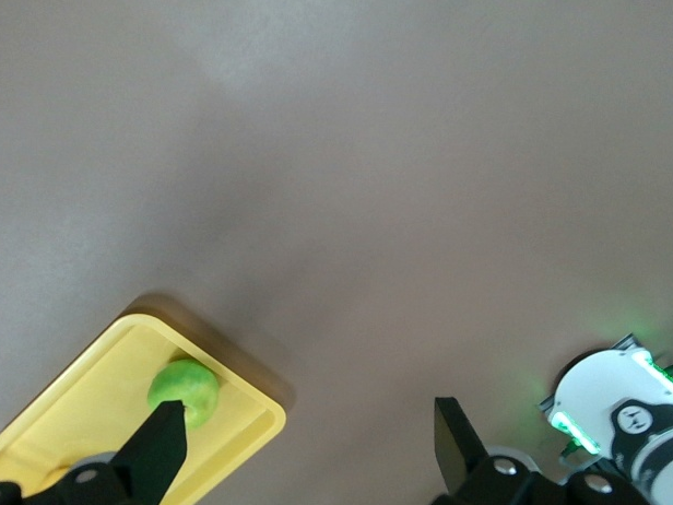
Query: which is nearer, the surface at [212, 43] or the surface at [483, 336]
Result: surface at [212, 43]
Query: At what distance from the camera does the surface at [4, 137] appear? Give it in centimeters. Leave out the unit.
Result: 41.6
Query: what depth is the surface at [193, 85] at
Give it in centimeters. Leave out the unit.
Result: 42.5
